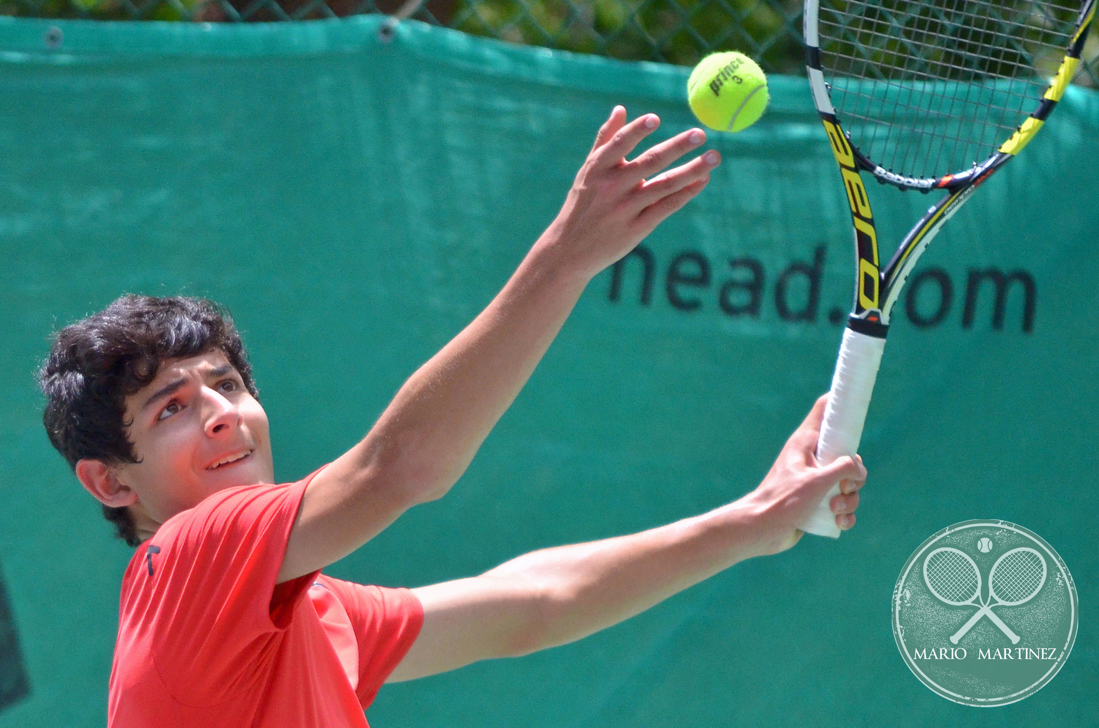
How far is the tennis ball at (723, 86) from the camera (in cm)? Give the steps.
Edge pixels: (687, 92), (768, 92)
True span ≈ 6.6 cm
Span in pixels = 768 - 687 = 81 px
Focal length ≈ 10780 px
Depth = focal length × true span / span in pixels = 10780 × 6.6 / 81 = 878.4 cm
